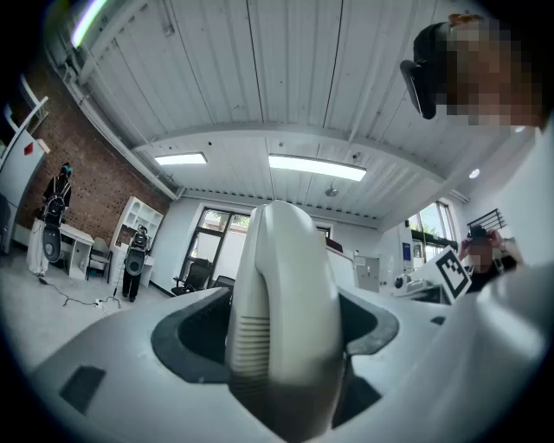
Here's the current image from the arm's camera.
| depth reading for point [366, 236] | 2.88 metres |
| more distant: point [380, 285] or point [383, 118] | Point [380, 285] |
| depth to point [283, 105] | 1.16 metres |
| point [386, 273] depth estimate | 2.12 metres |
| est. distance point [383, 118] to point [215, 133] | 2.02 metres |
